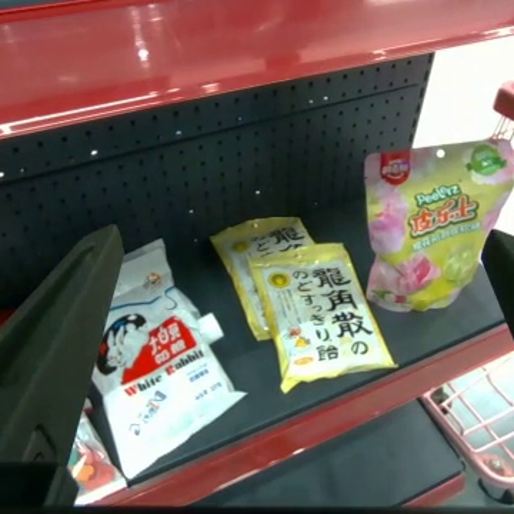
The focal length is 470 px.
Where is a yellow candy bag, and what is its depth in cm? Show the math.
Position in the image: (330, 343)
Edges: (271, 325), (364, 302)
Span in pixels = sqrt((364 - 271)^2 + (325 - 302)^2) = 96 px
Physical span ≈ 11.9 cm
Distance = focal length * physical span / span in pixels = 470 * 11.9 / 96 = 58.3 cm
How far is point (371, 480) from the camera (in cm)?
83.1
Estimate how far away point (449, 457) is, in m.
0.86
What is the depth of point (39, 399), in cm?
8.2
